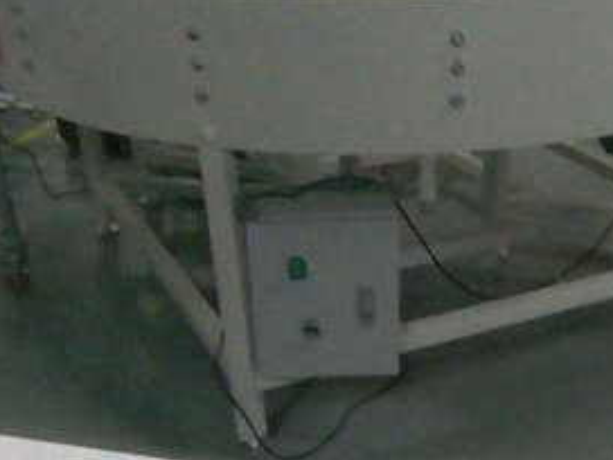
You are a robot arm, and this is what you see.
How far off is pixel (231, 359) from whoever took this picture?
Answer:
1.63 m
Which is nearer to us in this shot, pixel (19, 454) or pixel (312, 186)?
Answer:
pixel (19, 454)
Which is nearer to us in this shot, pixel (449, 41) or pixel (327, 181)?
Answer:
pixel (449, 41)
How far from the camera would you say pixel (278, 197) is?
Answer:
1.58 m
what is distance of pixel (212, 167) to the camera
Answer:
1.48 m
